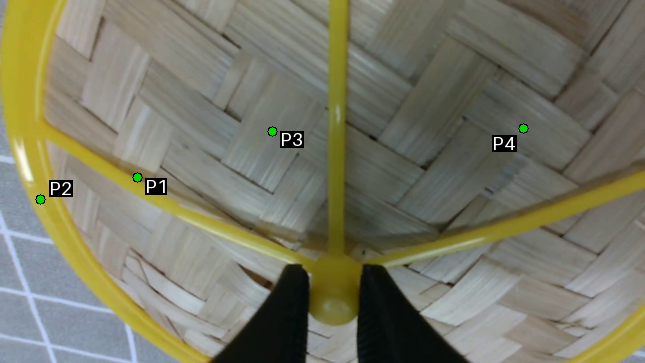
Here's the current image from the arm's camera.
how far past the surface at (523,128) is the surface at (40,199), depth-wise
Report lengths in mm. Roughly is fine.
42 mm
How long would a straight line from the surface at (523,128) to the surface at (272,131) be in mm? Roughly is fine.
61 mm
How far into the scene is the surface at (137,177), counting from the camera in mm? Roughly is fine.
136 mm
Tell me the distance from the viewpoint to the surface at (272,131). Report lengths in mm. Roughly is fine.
118 mm
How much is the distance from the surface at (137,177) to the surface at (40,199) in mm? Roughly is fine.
39 mm
